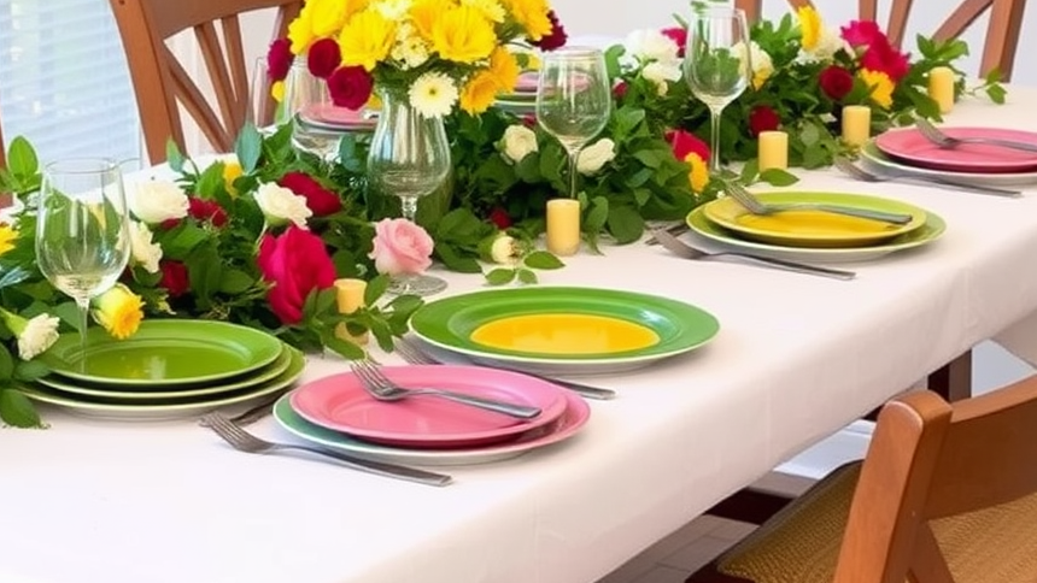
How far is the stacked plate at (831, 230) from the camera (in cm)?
240.4
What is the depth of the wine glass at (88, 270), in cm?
180.6
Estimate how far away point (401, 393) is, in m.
1.847
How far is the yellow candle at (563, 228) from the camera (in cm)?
237.1
